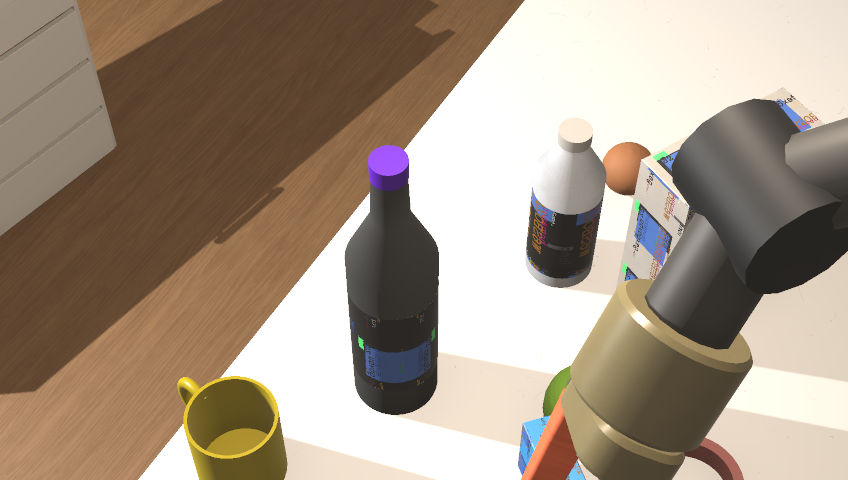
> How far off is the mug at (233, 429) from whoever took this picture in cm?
roughly 115 cm
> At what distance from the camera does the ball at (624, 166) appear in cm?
roughly 128 cm
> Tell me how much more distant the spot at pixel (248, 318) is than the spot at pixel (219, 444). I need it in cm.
roughly 114 cm
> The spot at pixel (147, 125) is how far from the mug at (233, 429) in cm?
roughly 152 cm
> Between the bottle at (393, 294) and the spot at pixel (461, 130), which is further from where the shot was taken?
the spot at pixel (461, 130)
